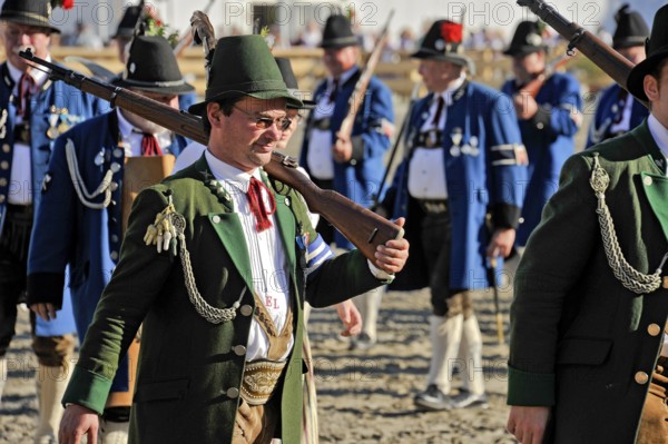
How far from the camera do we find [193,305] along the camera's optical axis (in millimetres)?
6100

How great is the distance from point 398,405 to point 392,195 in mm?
1445

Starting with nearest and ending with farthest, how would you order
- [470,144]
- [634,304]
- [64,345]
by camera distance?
1. [634,304]
2. [64,345]
3. [470,144]

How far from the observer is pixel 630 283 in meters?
5.89

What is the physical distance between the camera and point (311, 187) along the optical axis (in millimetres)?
6856

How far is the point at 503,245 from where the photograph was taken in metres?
12.7

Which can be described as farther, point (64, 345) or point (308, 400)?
point (64, 345)

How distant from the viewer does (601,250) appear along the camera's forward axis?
19.6 feet

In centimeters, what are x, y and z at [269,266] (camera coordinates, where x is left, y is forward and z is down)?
(18, 637, 13)

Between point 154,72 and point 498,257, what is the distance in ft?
13.7

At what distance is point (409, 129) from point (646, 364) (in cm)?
784

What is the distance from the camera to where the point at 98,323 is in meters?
6.05

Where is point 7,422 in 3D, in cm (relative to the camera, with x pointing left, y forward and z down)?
(178, 1218, 109)

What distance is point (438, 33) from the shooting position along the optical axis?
1331cm

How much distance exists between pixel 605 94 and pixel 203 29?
25.4ft

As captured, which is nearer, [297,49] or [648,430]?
[648,430]

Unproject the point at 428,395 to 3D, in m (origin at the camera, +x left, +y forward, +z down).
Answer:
(-0.54, 12.78, 0.99)

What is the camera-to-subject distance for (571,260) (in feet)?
19.5

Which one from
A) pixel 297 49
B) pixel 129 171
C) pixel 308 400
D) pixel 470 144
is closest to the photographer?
pixel 308 400

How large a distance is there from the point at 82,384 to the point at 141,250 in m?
0.40

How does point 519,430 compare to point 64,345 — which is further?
point 64,345

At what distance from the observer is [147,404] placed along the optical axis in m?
6.19

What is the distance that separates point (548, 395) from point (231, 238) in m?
0.98
